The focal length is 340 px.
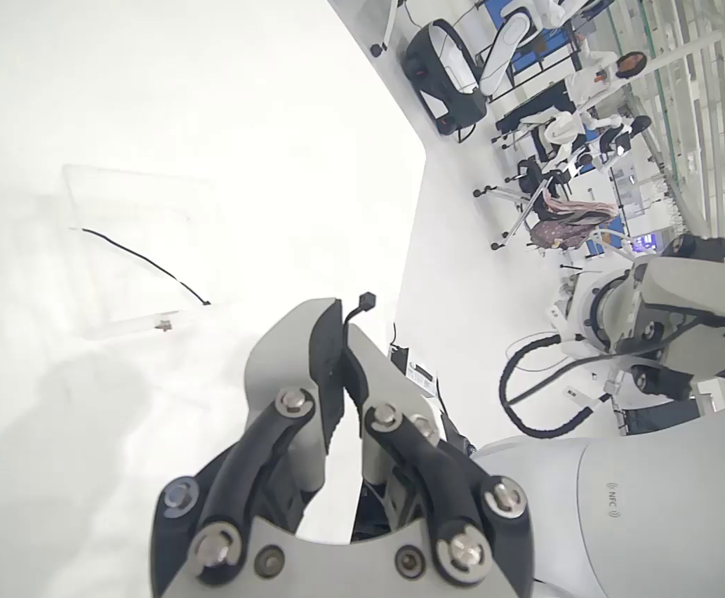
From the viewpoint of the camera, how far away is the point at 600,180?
384.3 centimetres

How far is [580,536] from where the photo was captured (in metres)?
0.368

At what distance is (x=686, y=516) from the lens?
12.43 inches

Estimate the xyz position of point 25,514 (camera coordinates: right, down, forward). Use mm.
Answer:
(-176, 112, 145)

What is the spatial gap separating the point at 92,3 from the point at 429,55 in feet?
7.984

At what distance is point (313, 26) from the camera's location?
18.92 inches

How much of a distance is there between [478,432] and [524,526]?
2.254 meters

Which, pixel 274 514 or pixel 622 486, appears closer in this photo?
pixel 274 514

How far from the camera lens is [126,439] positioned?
0.627 feet

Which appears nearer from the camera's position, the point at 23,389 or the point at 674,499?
the point at 23,389

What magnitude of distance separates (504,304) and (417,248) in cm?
125.9

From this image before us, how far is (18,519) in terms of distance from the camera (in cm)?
14.3

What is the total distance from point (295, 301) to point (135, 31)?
0.866 ft

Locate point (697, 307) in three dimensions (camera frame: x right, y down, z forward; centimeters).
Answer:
(12.9, 0.3, 12.8)

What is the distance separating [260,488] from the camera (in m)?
0.067

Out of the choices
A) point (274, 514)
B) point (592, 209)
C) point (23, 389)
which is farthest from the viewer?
point (592, 209)

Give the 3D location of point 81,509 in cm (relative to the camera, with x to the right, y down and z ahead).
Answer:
(-15.9, 11.9, 16.4)

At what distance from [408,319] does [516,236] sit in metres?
2.198

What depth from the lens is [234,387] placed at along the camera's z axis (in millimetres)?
257

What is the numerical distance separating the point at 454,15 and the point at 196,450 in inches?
173.22

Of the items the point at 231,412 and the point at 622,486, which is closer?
the point at 231,412

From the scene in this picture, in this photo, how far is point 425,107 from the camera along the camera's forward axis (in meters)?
2.524

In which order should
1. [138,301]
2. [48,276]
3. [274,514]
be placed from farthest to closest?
[138,301], [48,276], [274,514]
